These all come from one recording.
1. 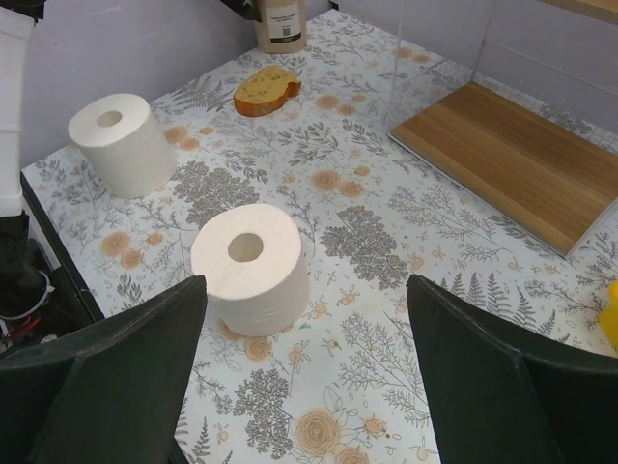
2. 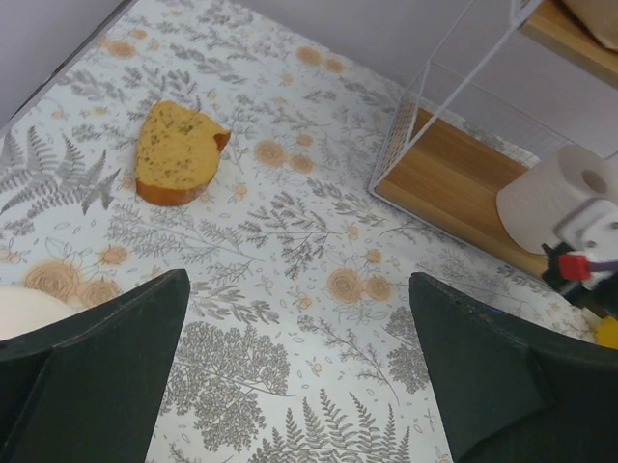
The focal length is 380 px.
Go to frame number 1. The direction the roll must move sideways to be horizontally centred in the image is right.
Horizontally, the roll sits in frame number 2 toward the right.
